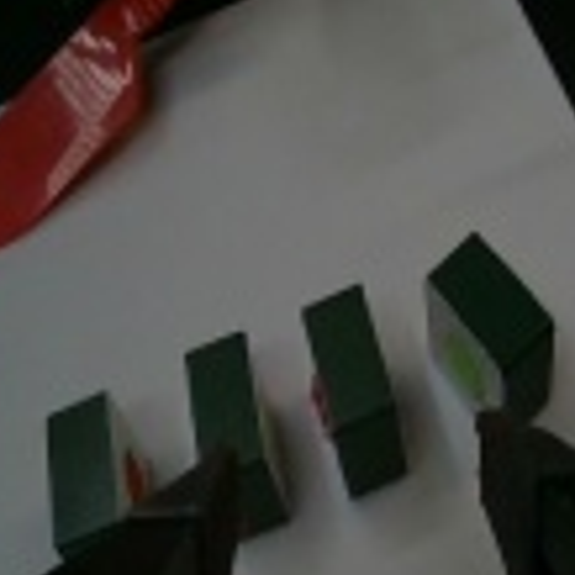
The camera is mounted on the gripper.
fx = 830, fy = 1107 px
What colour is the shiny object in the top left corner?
Red
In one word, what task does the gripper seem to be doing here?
Grasping
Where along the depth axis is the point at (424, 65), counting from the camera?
About 13.8 inches
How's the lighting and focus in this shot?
The image is dim and rather blurry.
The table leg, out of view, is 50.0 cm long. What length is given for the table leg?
The table leg is given as 50.0 cm long.
